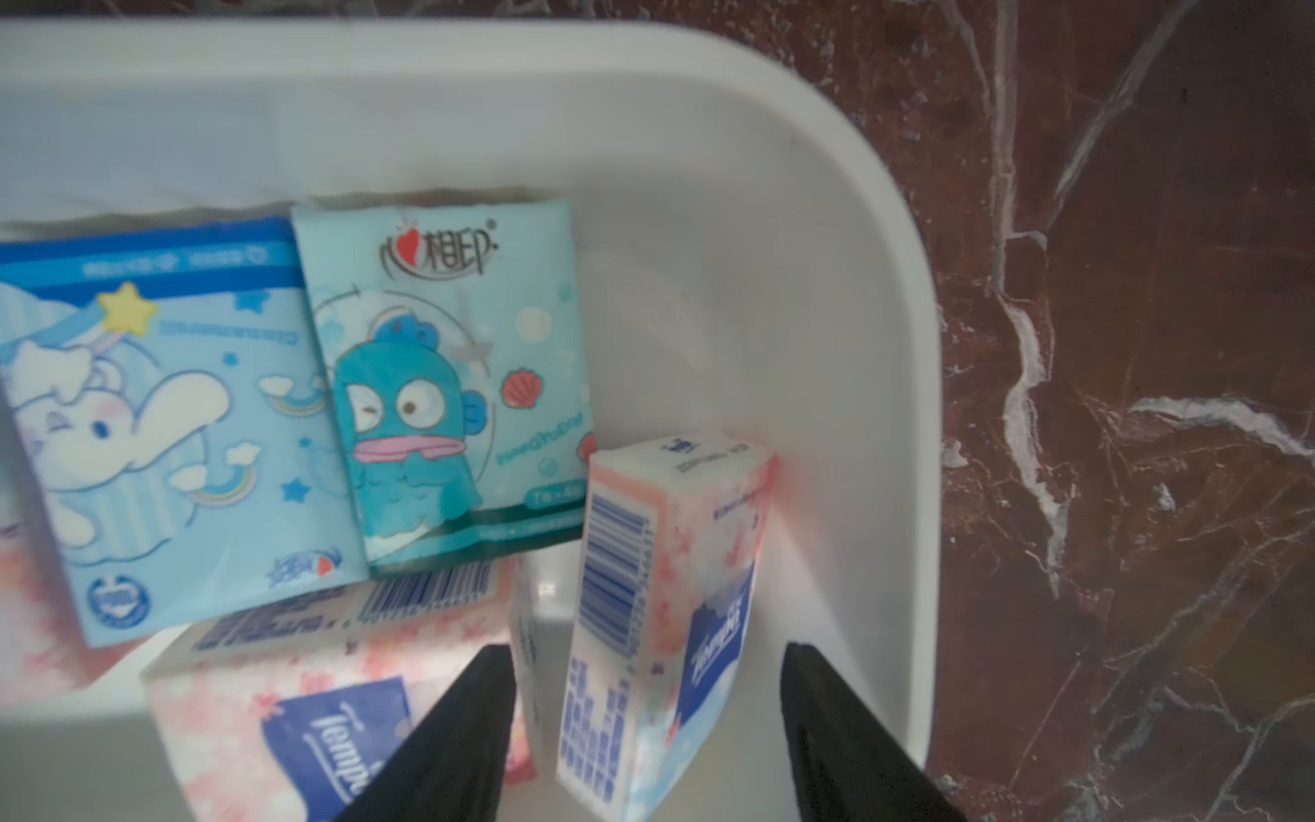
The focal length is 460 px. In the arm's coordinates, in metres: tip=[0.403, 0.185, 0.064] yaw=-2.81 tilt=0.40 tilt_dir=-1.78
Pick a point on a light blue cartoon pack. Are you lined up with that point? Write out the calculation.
Light blue cartoon pack: pixel (166, 392)
Going straight down, the gripper lands at: (649, 668)
Gap right in the image ≈ -0.091 m
Gap up in the image ≈ 0.053 m
Image right, in the arm's axes = (cos(yaw), sin(yaw)) = (cos(-2.81), sin(-2.81)) = (-0.946, -0.326)
Image up, in the arm's axes = (-sin(yaw), cos(yaw)) = (0.326, -0.946)
Move = gap right × image right + gap up × image up = -0.091 × (-0.946, -0.326) + 0.053 × (0.326, -0.946) = (0.103, -0.020) m
Goal = tip + move = (0.403, 0.185) + (0.103, -0.020) = (0.506, 0.165) m
Length of the move = √(0.103² + (-0.020)²) = 0.105 m
Lined up (within 0.02 m)? 0.105 ≥ 0.02, so no
